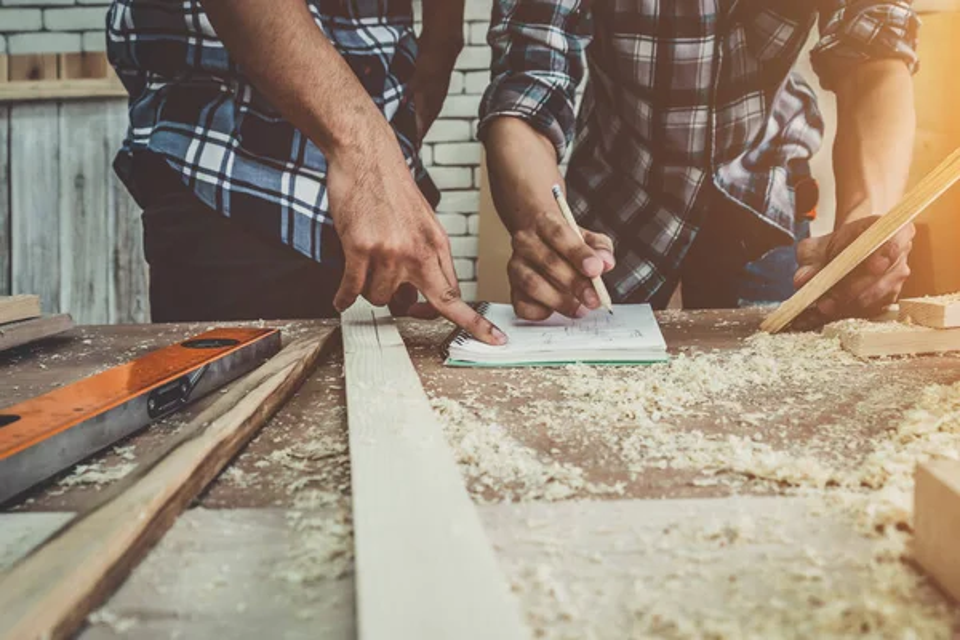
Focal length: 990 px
> Which item takes up more length in the real world, the white notebook or the pencil?
The white notebook
> how far between the white notebook located at [565, 340] and the pencil located at [581, 236]
(in inches) Roughly is fine.
5 inches
